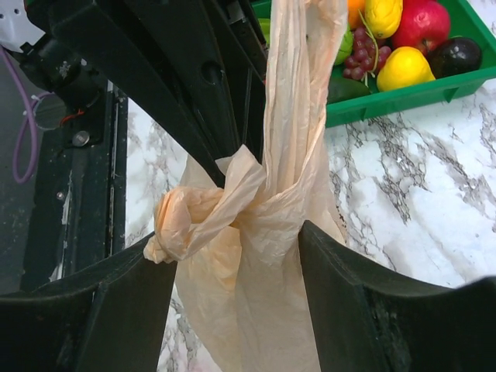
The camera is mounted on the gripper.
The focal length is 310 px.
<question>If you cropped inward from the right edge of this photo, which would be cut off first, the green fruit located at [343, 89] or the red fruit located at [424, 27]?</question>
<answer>the red fruit</answer>
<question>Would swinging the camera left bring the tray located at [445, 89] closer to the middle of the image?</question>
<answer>no</answer>
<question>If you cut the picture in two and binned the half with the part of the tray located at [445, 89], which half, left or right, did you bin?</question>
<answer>right</answer>
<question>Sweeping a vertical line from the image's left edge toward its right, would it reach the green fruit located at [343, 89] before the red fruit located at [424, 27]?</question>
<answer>yes</answer>
